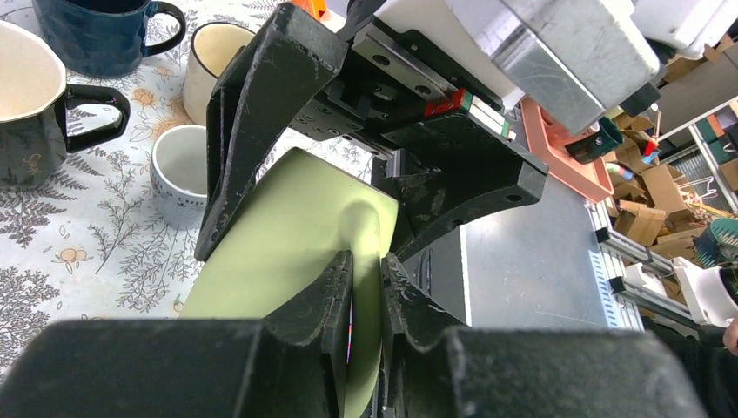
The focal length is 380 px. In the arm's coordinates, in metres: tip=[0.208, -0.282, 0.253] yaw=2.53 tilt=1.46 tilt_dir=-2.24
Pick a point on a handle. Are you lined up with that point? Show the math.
Handle: at (370, 287)
Going straight down, the gripper lands at: (365, 260)
Error right in the picture: about -0.004 m
Error up in the picture: about -0.016 m
Picture right, in the arm's axes = (cos(yaw), sin(yaw)) = (cos(2.53), sin(2.53)) = (-0.819, 0.574)
Picture up, in the arm's axes = (-sin(yaw), cos(yaw)) = (-0.574, -0.819)
Move = error right * picture right + error up * picture up = -0.004 * (-0.819, 0.574) + (-0.016) * (-0.574, -0.819) = (0.012, 0.011) m
New position = tip + move = (0.208, -0.282) + (0.012, 0.011) = (0.220, -0.271) m
Length of the move = sqrt(0.012^2 + 0.011^2) = 0.016 m
Lined up (within 0.02 m)? 0.016 < 0.02, so yes
